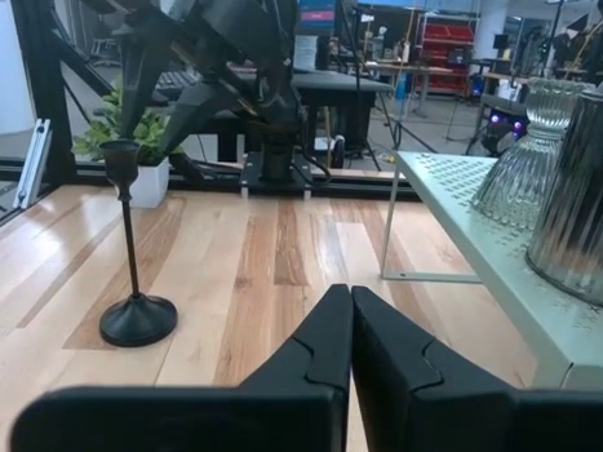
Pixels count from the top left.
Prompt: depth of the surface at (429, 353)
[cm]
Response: 6.7 cm

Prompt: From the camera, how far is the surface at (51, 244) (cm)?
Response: 52.2 cm

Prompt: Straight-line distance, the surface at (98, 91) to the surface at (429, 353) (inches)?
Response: 28.8 in

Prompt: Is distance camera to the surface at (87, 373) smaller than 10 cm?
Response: Nope

